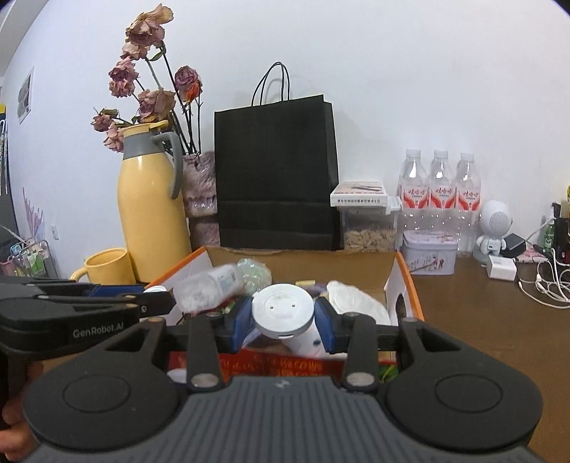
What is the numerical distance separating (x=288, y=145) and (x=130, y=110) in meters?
0.62

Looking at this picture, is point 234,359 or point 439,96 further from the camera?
point 439,96

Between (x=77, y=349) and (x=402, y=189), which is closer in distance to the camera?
(x=77, y=349)

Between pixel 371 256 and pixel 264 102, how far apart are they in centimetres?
43.7

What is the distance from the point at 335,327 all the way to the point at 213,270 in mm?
251

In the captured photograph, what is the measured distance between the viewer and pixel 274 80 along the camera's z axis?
0.55m

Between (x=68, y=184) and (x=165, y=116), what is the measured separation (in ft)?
3.07

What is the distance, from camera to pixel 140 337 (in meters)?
0.08

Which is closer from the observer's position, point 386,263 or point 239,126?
point 386,263

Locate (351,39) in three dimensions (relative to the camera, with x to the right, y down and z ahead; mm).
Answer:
(151, -447, 460)

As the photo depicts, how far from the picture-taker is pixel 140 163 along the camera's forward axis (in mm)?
431

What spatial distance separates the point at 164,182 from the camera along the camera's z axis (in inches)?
17.86

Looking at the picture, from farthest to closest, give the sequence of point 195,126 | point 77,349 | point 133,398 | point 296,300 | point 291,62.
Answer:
1. point 195,126
2. point 291,62
3. point 296,300
4. point 77,349
5. point 133,398

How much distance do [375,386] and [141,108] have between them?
594mm

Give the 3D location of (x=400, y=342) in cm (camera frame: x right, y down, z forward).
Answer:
(4.1, 3.6, 8.1)

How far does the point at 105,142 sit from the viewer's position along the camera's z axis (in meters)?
0.47

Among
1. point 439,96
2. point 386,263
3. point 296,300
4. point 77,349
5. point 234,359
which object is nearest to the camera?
point 77,349

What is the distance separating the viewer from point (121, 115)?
72.2cm

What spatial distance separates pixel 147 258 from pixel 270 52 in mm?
541

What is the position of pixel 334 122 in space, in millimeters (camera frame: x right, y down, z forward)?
(111, -255, 541)

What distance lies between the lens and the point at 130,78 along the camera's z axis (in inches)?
16.79

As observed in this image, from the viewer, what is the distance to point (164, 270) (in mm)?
480

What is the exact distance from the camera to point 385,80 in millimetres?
472
